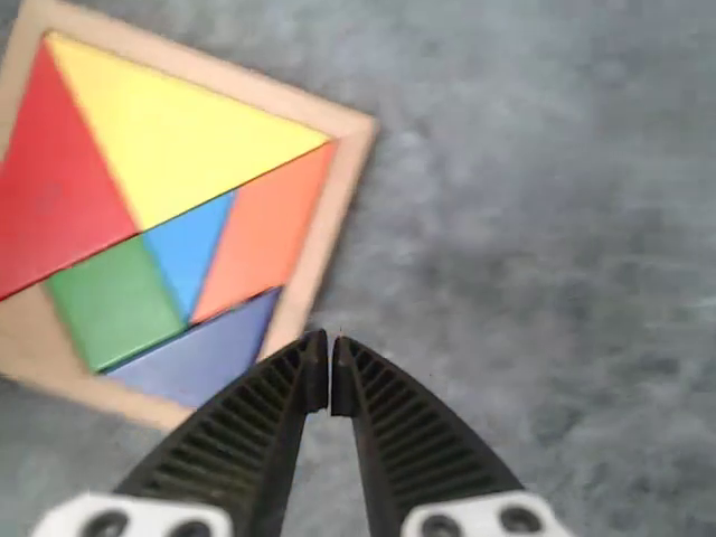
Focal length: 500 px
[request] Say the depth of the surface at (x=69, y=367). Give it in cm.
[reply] Roughly 17.2cm.
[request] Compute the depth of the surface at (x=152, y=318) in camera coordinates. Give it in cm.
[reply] Roughly 16.9cm from the viewpoint.
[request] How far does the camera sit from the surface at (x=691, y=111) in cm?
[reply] Depth: 17.8cm.
